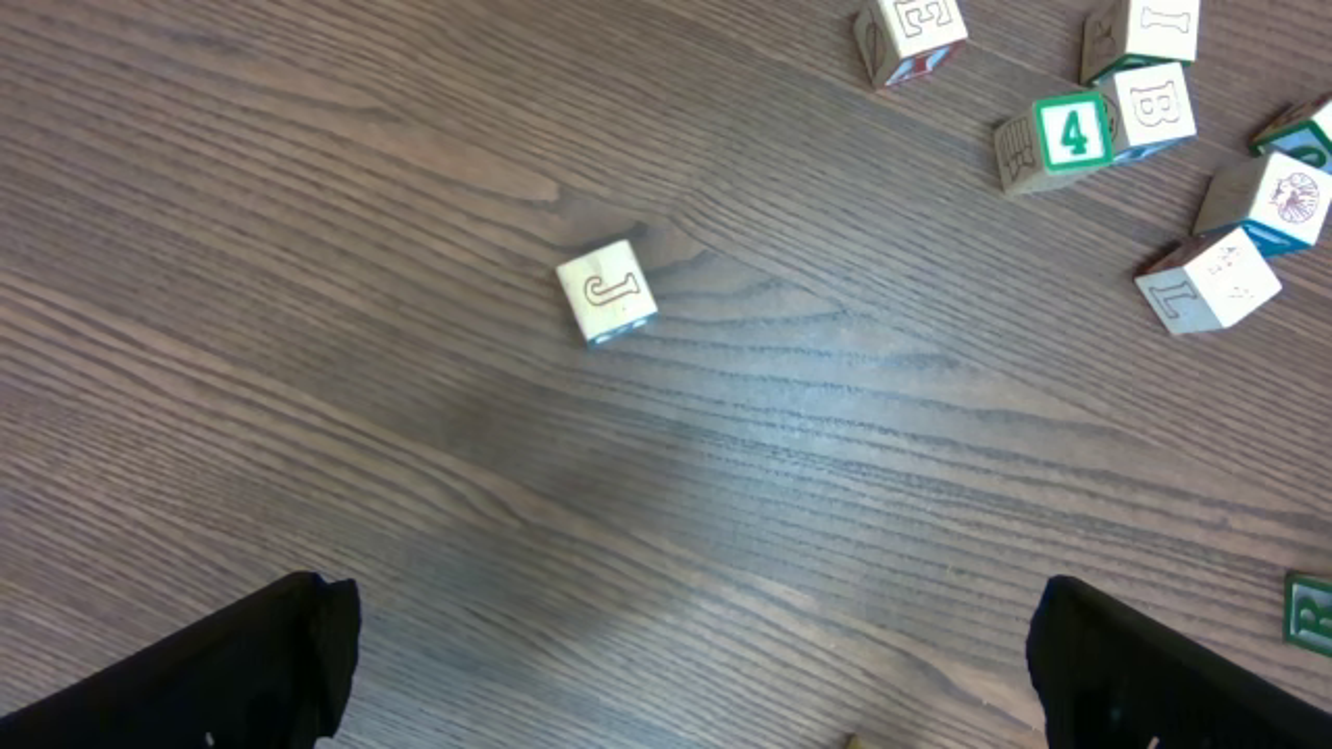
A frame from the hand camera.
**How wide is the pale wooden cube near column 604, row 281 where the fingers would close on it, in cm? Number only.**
2.9

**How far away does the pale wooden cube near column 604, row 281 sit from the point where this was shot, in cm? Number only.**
25.6

